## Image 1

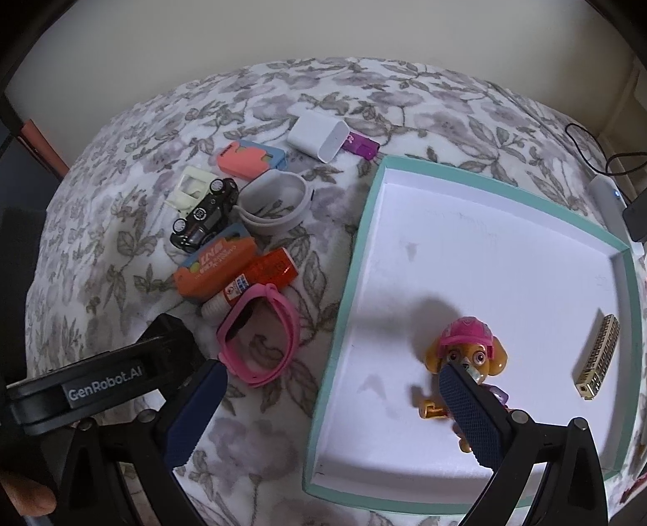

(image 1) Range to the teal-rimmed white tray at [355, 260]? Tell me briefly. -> That's 15.0 cm.
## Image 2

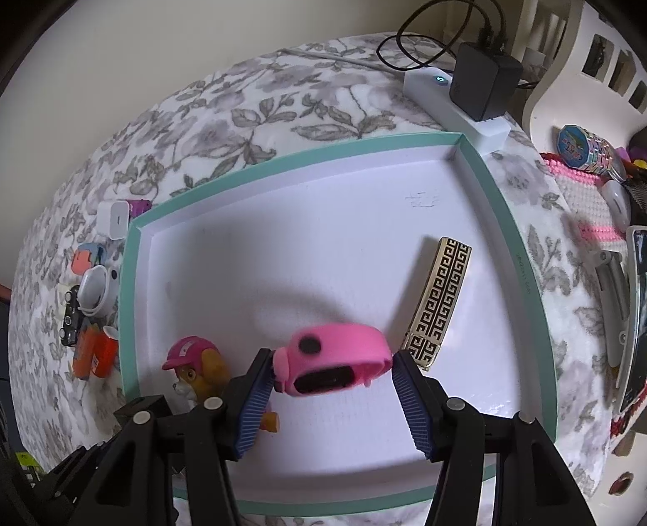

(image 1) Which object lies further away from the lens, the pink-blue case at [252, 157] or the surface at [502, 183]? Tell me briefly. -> Looks like the pink-blue case at [252, 157].
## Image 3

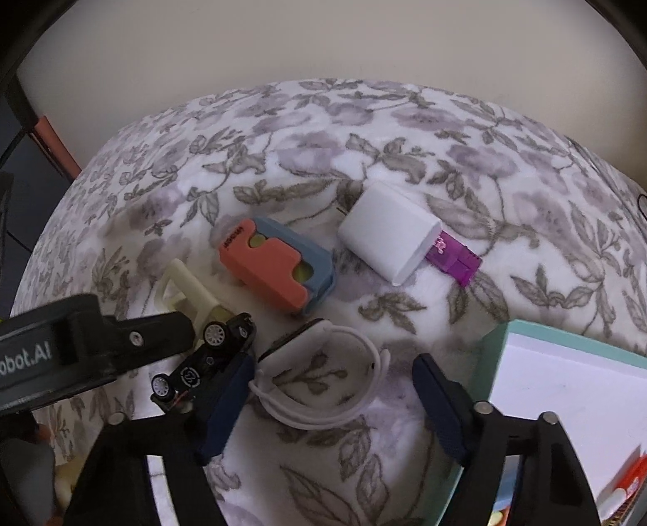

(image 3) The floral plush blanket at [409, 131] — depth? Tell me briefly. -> It's about 21.0 cm away.
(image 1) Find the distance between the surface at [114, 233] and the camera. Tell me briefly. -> Somewhere near 24.2 cm.
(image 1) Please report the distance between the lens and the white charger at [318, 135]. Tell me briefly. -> It's 20.6 cm away.
